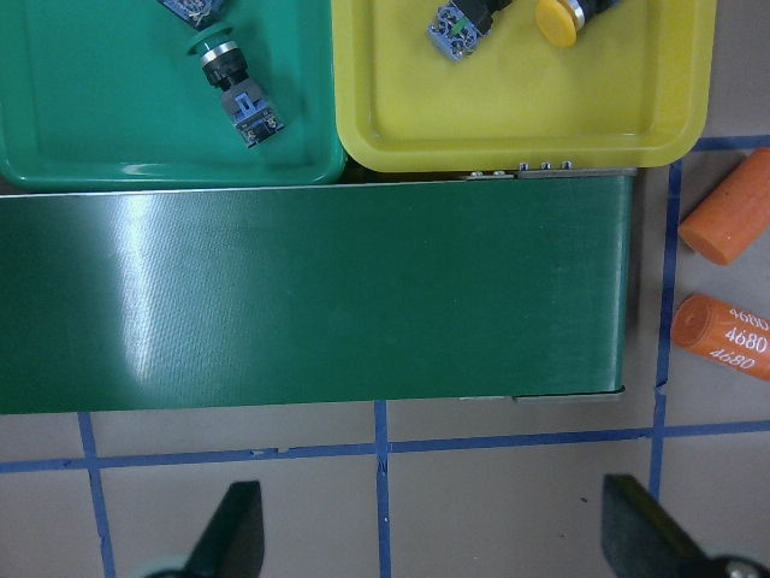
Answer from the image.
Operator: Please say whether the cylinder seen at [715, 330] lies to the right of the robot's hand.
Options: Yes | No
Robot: Yes
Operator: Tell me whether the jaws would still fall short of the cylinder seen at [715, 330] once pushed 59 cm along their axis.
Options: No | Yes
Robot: No
